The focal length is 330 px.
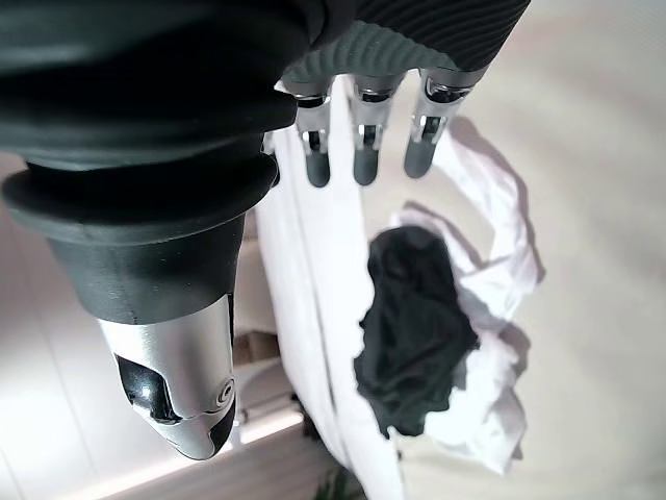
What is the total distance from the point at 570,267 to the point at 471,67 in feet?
0.899

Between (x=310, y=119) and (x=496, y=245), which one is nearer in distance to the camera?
(x=310, y=119)

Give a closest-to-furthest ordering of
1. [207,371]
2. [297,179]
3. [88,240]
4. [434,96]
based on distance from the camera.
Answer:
[88,240]
[207,371]
[434,96]
[297,179]

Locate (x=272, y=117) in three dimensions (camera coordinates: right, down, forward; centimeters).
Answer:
(-0.9, -2.8, 6.3)

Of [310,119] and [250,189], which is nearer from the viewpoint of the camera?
[250,189]

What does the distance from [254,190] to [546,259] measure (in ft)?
1.118

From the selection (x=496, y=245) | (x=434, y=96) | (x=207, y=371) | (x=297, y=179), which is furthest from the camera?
(x=297, y=179)

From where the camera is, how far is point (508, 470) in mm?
408

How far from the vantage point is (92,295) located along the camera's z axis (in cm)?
6.6

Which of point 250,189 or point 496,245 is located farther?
point 496,245

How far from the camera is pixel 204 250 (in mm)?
65

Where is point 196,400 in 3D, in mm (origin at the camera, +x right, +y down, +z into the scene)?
(-31, 34, 82)

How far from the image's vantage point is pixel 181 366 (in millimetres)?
76

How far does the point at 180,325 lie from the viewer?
0.071 m

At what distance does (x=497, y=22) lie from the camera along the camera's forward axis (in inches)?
3.34

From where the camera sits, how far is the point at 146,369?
75mm

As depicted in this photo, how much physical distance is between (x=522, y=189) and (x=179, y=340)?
348 mm

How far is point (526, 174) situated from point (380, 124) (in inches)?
9.26

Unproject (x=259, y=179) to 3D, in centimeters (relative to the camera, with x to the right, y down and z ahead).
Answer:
(-1.2, -1.8, 6.8)

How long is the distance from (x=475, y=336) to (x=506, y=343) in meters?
0.033

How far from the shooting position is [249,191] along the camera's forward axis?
0.215 ft

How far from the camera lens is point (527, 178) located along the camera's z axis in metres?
0.316

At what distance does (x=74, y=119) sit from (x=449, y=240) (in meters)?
0.415
